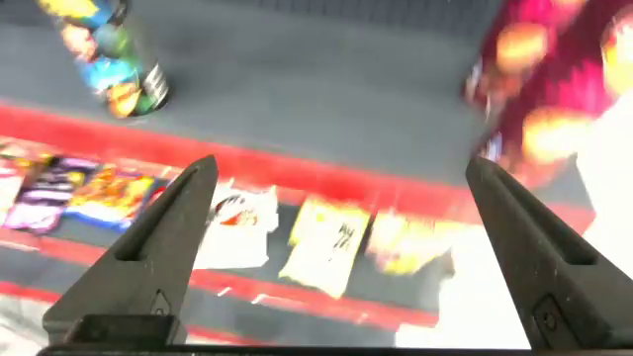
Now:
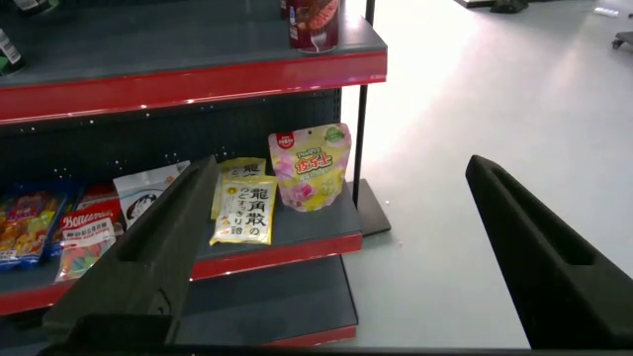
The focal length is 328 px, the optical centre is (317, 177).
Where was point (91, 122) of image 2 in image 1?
hidden
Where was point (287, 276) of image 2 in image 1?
hidden
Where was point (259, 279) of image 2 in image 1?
hidden
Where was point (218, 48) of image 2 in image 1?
[381, 146]
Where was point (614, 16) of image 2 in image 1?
out of view
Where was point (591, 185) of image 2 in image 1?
out of view
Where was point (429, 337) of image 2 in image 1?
out of view
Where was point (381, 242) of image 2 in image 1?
hidden
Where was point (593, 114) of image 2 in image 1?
out of view
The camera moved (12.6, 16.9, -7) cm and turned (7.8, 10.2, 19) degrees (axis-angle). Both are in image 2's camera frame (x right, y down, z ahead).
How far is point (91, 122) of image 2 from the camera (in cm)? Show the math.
Same point in image 1: hidden, so can't triangulate
Depth by eye ≈ 74.2 cm
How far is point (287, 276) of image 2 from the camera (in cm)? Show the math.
Same point in image 1: hidden, so can't triangulate
Depth by eye ≈ 110.3 cm
